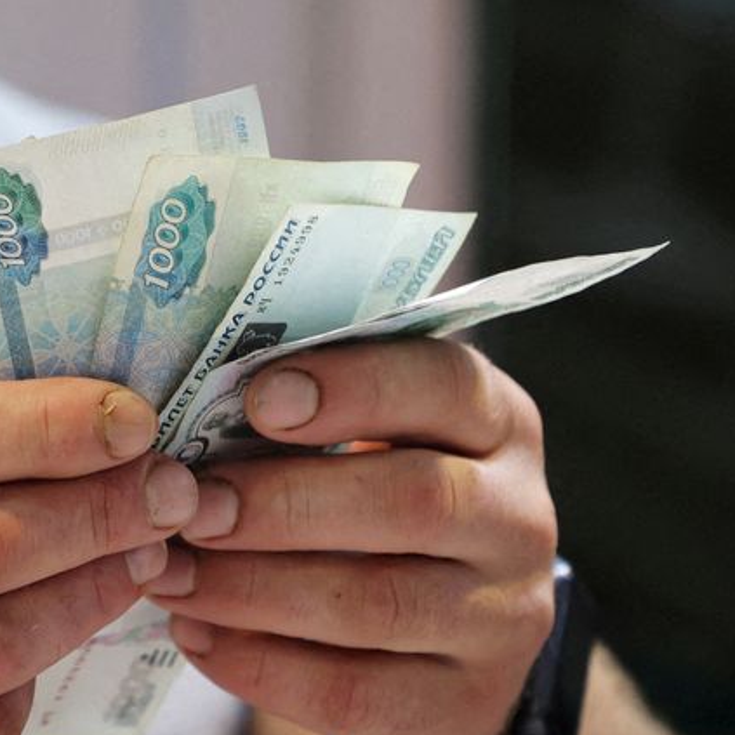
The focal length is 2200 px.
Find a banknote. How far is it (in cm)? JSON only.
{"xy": [409, 320], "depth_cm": 48.6}
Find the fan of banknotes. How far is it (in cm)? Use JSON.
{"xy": [160, 303], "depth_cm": 48.1}
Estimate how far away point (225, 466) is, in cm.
51.0
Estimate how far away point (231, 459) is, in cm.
51.5
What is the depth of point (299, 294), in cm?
49.2
